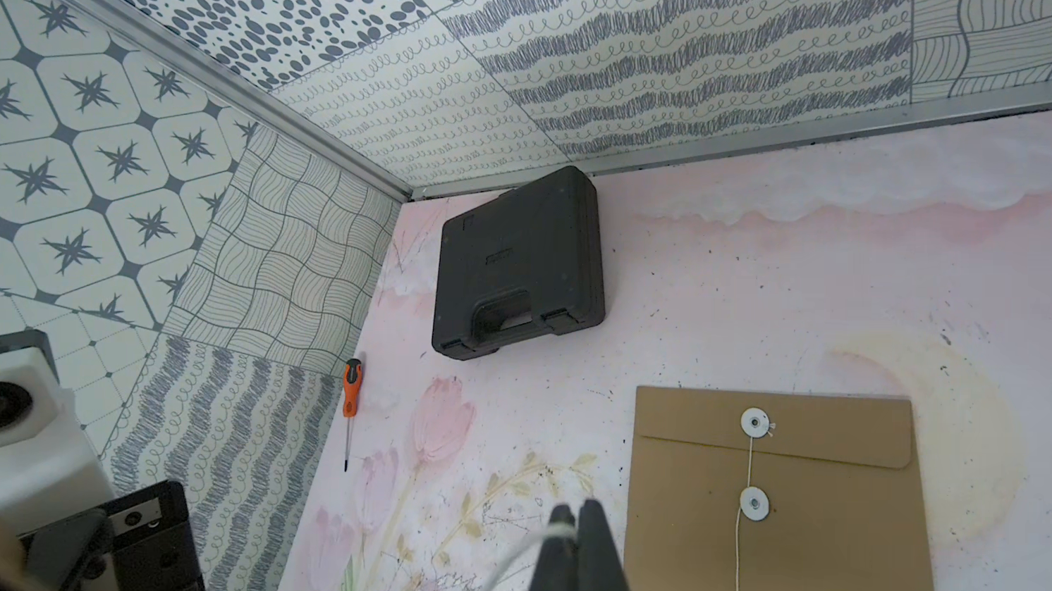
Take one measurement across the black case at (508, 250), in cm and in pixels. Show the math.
True span ≈ 18.6 cm
Edges: (495, 198), (532, 337)
Span in the image = √((532 - 495)² + (337 - 198)²) = 144 px
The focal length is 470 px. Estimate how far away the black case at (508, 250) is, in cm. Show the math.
Depth = focal length · true span / span in the image = 470 · 18.6 / 144 = 60.7 cm
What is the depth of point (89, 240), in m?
0.574
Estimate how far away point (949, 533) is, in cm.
33.8
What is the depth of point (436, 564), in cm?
56.2
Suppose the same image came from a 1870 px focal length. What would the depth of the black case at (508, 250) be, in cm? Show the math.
Depth = focal length · true span / span in the image = 1870 · 18.6 / 144 = 241.5 cm
